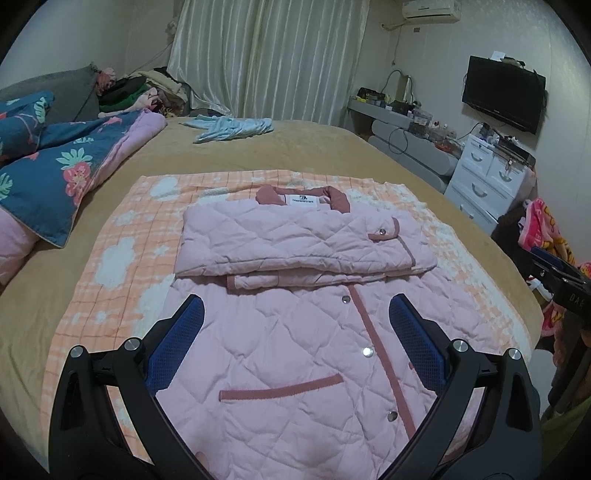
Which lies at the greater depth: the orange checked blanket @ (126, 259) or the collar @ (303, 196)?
the collar
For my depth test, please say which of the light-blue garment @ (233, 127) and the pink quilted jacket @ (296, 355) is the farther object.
the light-blue garment
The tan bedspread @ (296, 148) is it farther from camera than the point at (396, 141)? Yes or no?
no
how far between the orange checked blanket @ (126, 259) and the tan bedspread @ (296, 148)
86 cm
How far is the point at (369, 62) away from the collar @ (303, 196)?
292 cm
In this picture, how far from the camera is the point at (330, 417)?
19 cm
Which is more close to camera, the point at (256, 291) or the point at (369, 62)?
the point at (256, 291)
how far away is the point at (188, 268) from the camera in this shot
31 cm
